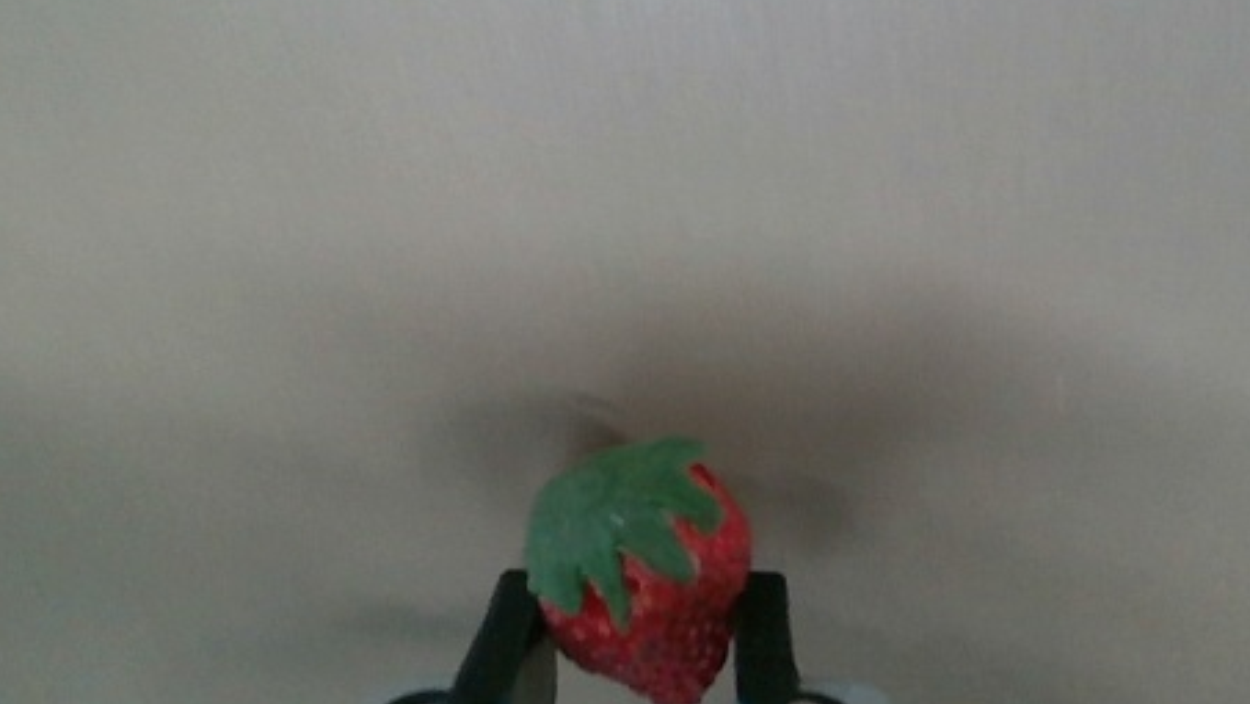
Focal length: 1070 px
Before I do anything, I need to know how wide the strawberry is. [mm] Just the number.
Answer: 29
